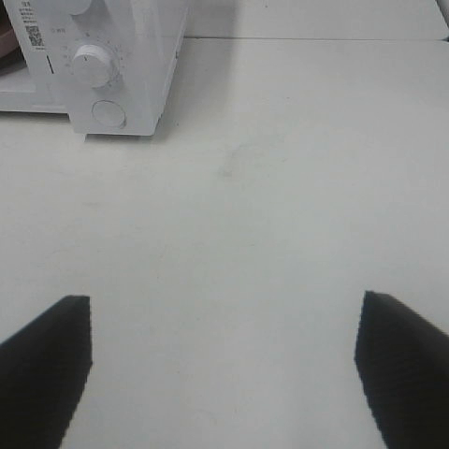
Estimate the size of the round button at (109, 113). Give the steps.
True span ≈ 3.5 cm
Opposite edges: (93, 113), (124, 113)
Span in pixels = 124 - 93 = 31 px
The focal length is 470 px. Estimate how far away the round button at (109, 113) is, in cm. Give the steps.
Distance = focal length · true span / span in pixels = 470 · 3.5 / 31 = 53.1 cm
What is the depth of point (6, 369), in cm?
8.1
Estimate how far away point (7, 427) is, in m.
0.076
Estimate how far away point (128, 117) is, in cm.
51.2
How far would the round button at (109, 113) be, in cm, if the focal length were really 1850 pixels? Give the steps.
Distance = focal length · true span / span in pixels = 1850 · 3.5 / 31 = 208.9 cm
